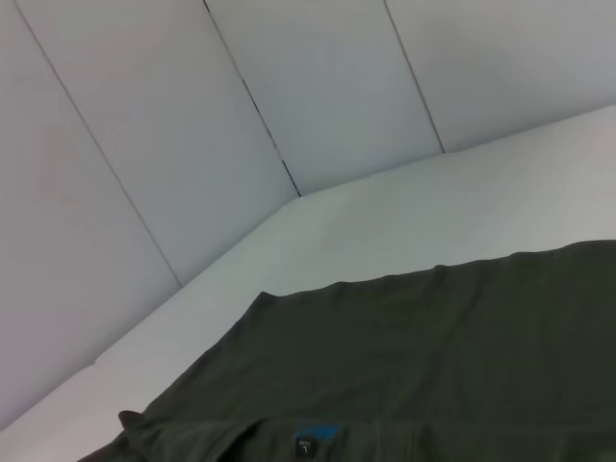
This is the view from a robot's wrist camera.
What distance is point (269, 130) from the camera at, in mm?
About 1314 mm.
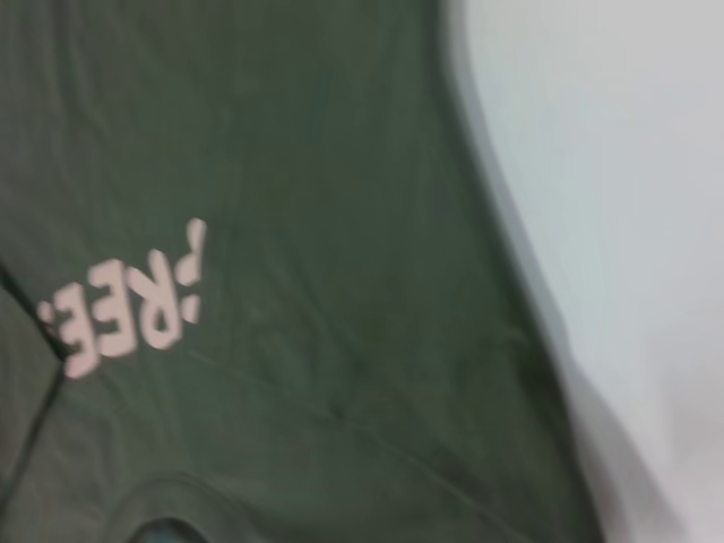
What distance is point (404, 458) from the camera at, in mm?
About 269 mm.
